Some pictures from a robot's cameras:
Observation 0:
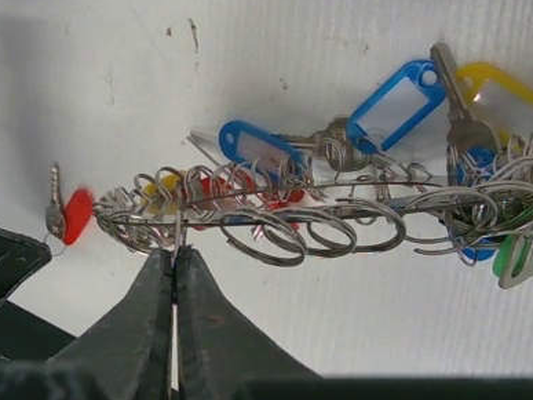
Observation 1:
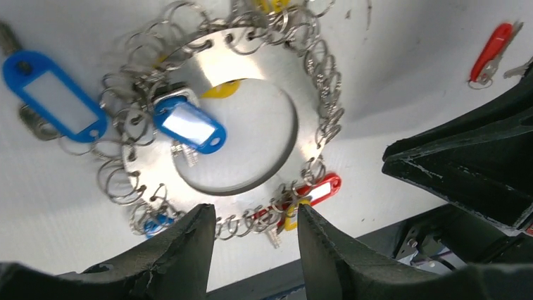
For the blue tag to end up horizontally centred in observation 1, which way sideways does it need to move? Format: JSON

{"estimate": "right"}

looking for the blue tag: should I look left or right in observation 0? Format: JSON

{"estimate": "right"}

